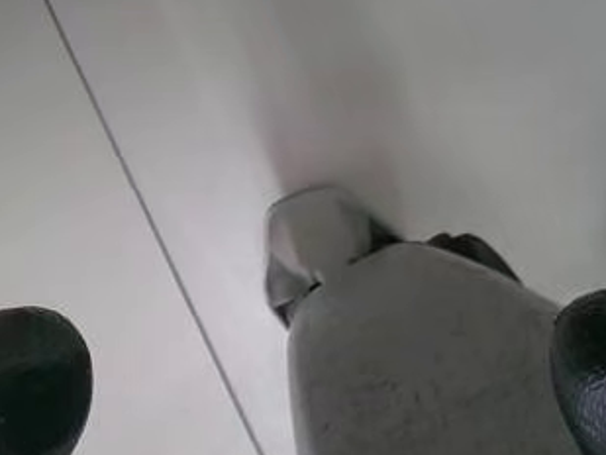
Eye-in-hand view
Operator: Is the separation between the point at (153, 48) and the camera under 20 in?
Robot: no
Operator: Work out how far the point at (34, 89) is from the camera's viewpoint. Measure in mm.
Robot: approximately 610 mm
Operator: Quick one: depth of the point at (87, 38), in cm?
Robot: approximately 60.2 cm
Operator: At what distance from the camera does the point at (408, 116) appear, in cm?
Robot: approximately 61.3 cm
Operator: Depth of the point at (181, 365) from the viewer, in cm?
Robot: approximately 64.0 cm
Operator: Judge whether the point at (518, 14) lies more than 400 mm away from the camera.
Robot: yes
